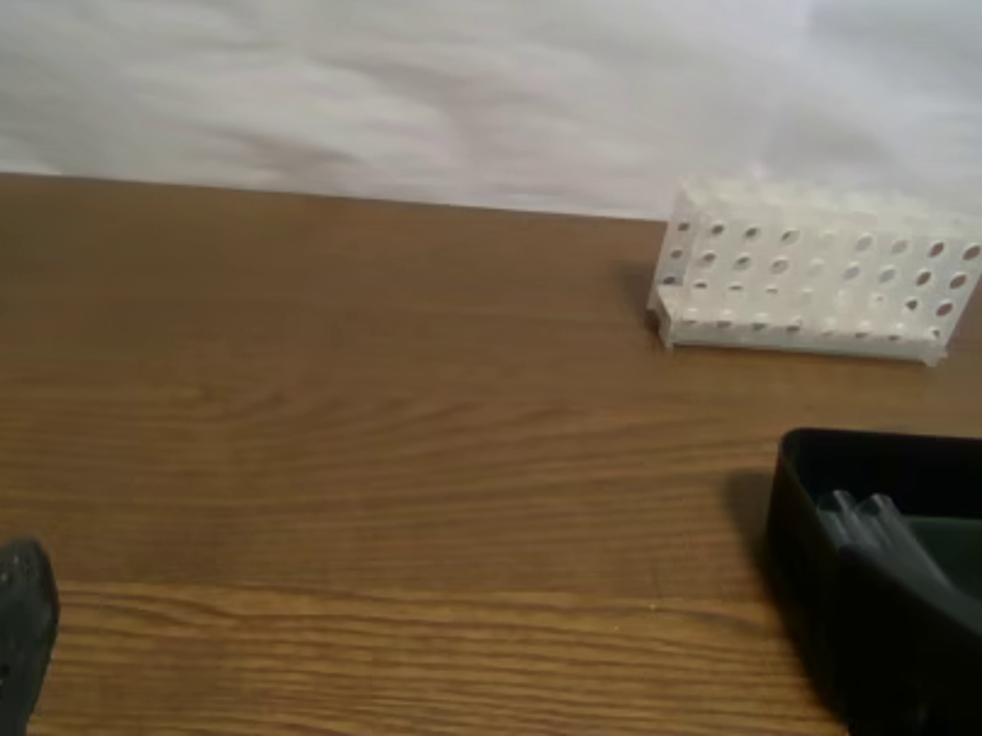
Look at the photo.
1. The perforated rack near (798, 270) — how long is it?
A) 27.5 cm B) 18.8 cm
B)
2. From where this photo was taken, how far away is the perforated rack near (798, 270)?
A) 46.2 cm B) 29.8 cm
A)
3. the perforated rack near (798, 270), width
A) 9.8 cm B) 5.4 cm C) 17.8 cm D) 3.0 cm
A)
